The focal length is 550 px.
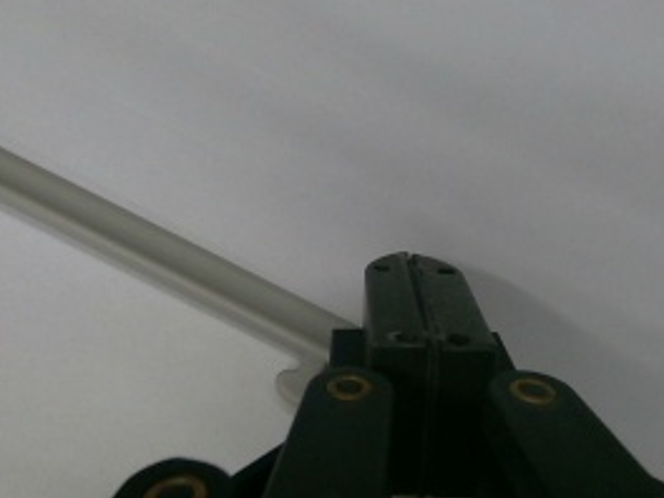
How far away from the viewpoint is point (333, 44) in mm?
137

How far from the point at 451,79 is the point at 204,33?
2.49 inches

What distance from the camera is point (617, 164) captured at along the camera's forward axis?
12.3 centimetres

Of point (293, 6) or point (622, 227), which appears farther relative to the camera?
point (293, 6)

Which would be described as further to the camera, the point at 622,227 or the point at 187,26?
the point at 187,26

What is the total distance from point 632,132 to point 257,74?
0.296ft

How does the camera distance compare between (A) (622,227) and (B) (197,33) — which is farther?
(B) (197,33)

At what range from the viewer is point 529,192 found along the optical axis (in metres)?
0.124

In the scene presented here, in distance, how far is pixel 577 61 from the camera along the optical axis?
130 mm

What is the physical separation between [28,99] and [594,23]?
0.143 metres

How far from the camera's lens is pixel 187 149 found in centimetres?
13.4

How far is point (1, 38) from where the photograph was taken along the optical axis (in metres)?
0.146

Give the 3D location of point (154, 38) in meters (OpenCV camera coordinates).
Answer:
(-0.045, -0.054, 0.142)

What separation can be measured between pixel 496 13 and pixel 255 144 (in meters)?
0.069

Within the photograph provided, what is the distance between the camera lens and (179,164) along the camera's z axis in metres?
0.134

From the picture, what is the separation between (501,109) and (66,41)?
112 mm

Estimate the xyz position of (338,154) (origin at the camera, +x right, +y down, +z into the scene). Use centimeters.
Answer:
(0.2, -2.2, 13.0)

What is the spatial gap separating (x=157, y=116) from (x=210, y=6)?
33mm

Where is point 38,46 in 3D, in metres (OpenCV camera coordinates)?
(-0.076, -0.052, 0.144)

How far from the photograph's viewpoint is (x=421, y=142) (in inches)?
5.07

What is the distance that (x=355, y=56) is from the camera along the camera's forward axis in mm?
136
